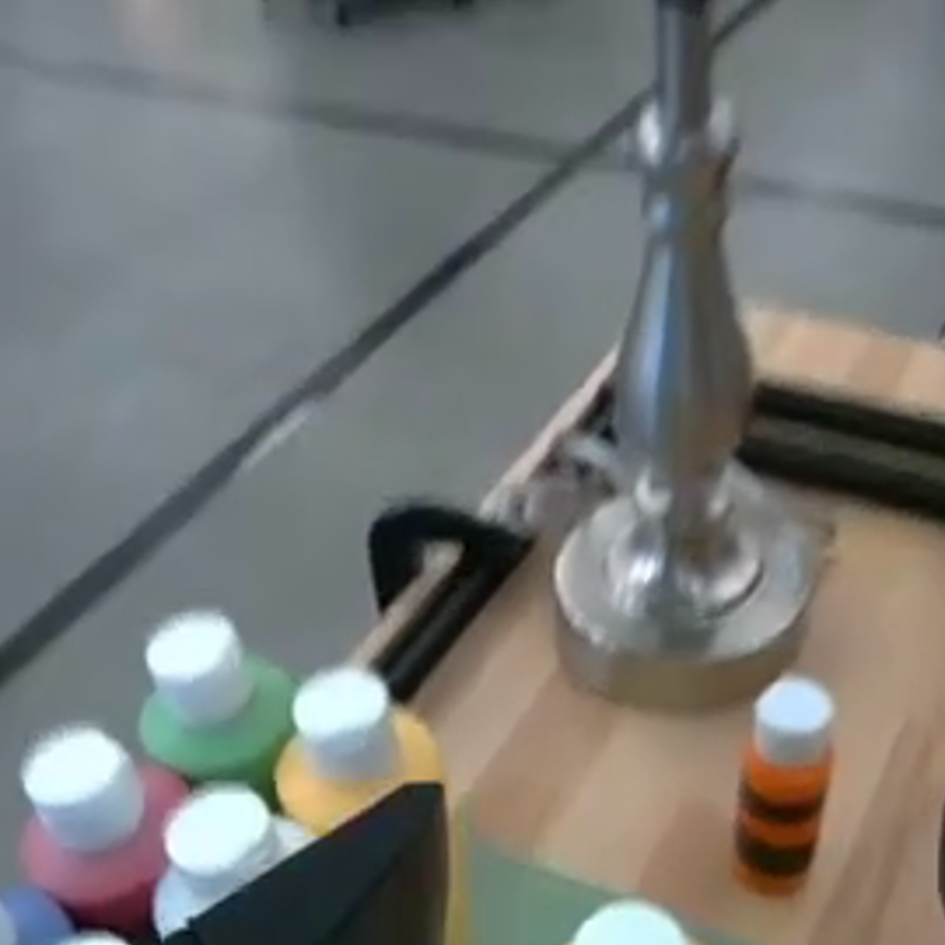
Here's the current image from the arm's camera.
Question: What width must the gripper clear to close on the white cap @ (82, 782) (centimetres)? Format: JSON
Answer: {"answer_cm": 2.7}

